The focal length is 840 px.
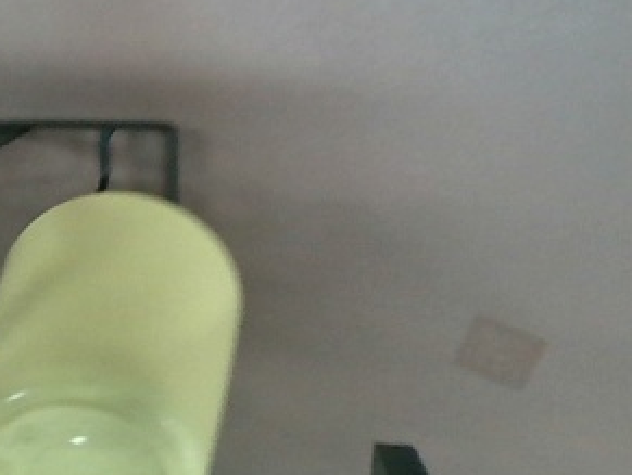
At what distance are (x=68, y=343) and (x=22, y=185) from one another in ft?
0.485

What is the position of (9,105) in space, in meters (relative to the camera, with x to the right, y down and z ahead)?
(-0.119, -0.051, 0.311)

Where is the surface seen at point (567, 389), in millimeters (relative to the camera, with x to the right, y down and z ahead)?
(96, 58, 352)

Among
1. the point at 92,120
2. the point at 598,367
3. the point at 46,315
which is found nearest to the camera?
the point at 46,315

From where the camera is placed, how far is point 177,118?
316 mm

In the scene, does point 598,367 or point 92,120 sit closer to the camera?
point 92,120

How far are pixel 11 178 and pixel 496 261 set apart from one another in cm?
19.0

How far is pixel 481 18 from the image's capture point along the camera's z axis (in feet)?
1.022

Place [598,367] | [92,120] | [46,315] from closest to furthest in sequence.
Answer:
[46,315], [92,120], [598,367]

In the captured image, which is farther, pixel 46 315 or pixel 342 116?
pixel 342 116

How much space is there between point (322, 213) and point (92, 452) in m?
0.164

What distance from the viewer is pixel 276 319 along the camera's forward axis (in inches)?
13.37

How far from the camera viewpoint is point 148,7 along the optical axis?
30.4 centimetres

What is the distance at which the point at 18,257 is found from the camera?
0.233 m

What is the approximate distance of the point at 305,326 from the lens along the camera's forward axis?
1.119ft

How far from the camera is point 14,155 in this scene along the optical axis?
31.6 cm

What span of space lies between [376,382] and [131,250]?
15.5 centimetres

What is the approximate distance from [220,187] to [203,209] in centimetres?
1.1

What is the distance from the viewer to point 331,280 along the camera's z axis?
336 mm

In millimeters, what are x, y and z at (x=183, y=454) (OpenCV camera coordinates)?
(-30, 48, 188)

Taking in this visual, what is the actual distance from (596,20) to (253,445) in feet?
0.692

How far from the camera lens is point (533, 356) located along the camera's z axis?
348 mm
